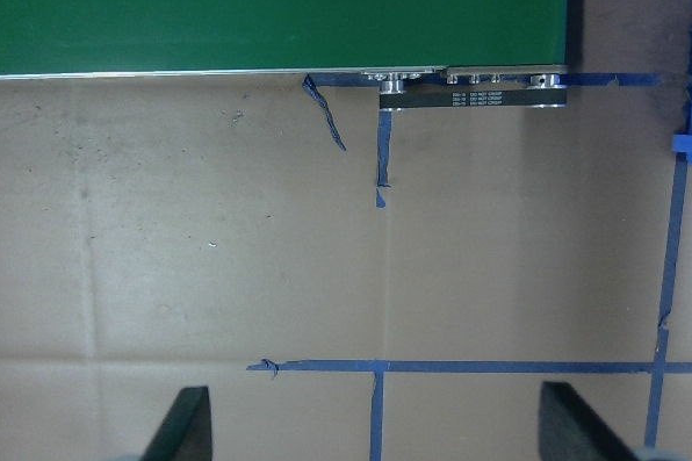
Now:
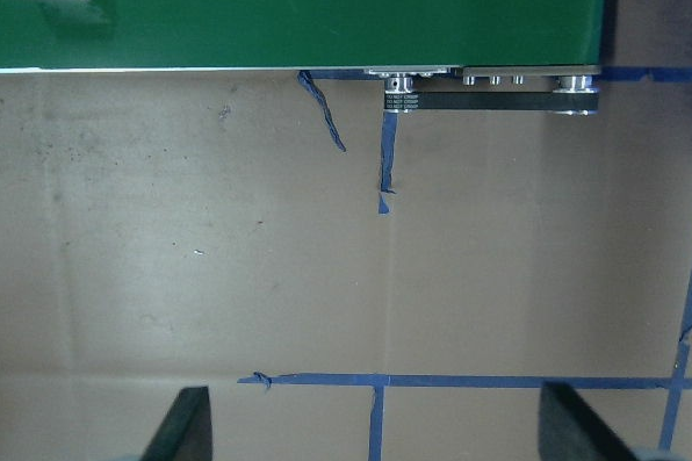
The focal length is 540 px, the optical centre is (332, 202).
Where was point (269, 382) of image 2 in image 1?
[276, 369]
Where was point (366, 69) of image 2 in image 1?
[362, 70]
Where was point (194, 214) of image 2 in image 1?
[209, 209]
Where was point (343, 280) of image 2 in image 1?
[344, 270]
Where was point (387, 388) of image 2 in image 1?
[386, 373]
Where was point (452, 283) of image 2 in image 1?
[445, 272]
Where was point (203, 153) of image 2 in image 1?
[218, 153]
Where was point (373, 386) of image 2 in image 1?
[373, 371]
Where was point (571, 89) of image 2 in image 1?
[542, 86]
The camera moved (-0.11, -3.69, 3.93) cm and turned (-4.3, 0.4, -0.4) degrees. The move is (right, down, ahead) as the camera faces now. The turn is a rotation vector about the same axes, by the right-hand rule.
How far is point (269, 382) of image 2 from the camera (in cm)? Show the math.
Same point in image 1: (276, 369)
Lens distortion: small
Without the rotation = (276, 369) rotated by (4.3, -0.4, 0.4) degrees = (272, 325)
Shift in y = 325 - 382 = -57 px
Pixels from centre = 325 - 202 = 123 px
Depth = (focal length * move down - pixels from centre * move ahead) / shift = (540 * (-3.69) - 123 * 3.93) / (-57) = (-1992.6 - 483.39) / (-57) = -2475.99 / (-57) = 43.4 cm
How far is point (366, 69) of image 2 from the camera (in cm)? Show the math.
Same point in image 1: (362, 70)
Lens distortion: small
Without the rotation = (362, 70) rotated by (4.3, -0.4, 0.4) degrees = (360, 26)
Shift in y = 26 - 69 = -43 px
Pixels from centre = 26 - 202 = -176 px
Depth = (focal length * move down - pixels from centre * move ahead) / shift = (540 * (-3.69) - (-176) * 3.93) / (-43) = (-1992.6 - (-691.68)) / (-43) = -1300.92 / (-43) = 30.3 cm
